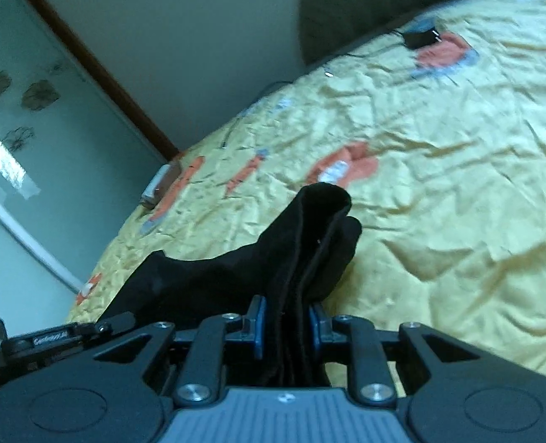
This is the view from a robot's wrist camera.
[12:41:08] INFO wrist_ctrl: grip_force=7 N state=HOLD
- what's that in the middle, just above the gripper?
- crumpled dark cloth
- how far is it point (411, 62) to the pants at pixel (308, 235)
- 38 cm
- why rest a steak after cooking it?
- Resting lets the juices settle so less runs out when you cut it.
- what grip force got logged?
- 7 N
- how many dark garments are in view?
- one
- Checking: how far is the pants at pixel (308, 235) from my camera right now?
- 16 cm
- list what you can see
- gripper, black fabric, patterned yellowish sheet, wall, small black object, cable
